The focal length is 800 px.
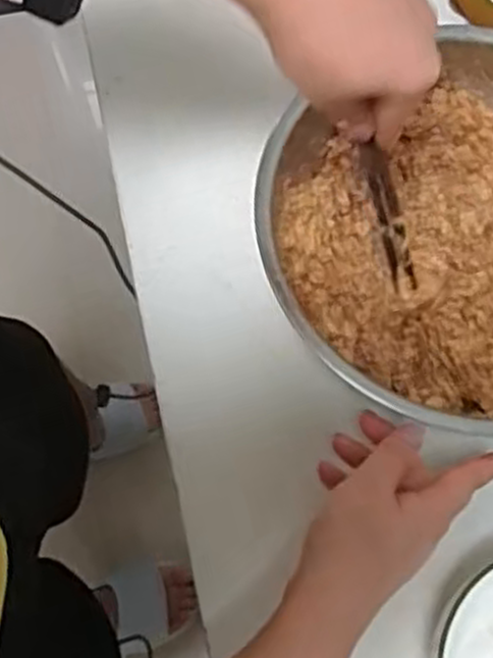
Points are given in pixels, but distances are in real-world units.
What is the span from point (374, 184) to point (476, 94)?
0.19 m

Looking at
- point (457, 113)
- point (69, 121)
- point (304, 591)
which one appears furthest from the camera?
point (69, 121)

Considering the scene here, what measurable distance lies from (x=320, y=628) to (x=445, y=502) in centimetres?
8.9

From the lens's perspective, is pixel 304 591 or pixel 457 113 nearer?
pixel 304 591

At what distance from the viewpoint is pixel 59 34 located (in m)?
1.60

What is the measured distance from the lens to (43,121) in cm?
165.5

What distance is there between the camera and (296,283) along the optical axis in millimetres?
520

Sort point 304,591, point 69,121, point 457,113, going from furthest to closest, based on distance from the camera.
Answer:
point 69,121, point 457,113, point 304,591

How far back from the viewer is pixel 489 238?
518 mm

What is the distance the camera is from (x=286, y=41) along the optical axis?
0.987 feet

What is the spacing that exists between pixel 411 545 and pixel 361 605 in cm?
3.7

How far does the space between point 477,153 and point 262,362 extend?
21.4 centimetres

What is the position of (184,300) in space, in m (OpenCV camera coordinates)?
(-0.043, -0.022, 0.574)

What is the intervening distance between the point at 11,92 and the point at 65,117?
0.12 m

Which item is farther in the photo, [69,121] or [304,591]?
[69,121]

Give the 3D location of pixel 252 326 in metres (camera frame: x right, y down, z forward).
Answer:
(0.005, -0.003, 0.565)

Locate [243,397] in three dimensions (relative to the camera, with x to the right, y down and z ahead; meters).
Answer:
(-0.001, 0.044, 0.552)

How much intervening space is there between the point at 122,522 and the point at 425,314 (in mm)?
836

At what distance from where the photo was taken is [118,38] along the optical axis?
0.62 metres

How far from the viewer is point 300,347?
21.83 inches

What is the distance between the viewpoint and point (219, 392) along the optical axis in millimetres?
554

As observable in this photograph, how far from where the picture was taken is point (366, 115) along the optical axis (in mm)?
378
